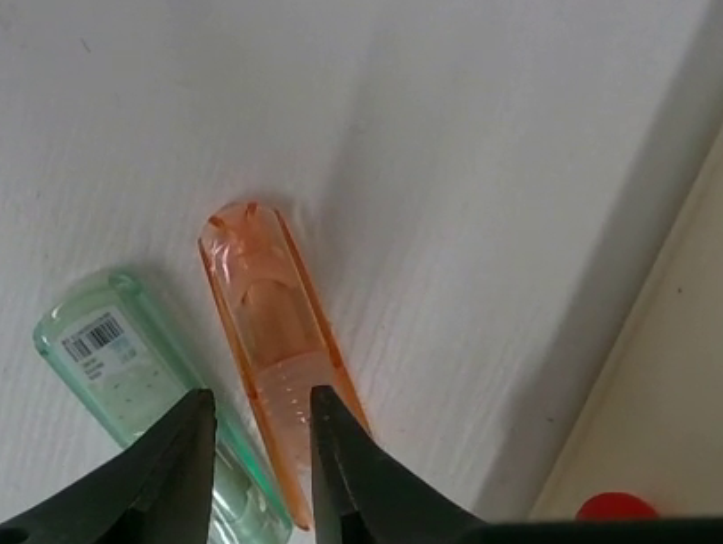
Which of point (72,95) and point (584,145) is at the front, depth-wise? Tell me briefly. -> Should be point (72,95).
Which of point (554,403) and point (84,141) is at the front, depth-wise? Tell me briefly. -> Should be point (84,141).
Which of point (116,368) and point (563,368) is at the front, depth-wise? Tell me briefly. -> Should be point (116,368).
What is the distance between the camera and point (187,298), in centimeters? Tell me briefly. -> Looks like 16.6 cm.
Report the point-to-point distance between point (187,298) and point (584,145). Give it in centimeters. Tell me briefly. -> Roughly 10.3 cm.
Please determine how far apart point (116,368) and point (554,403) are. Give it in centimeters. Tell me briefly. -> ~11.6 cm
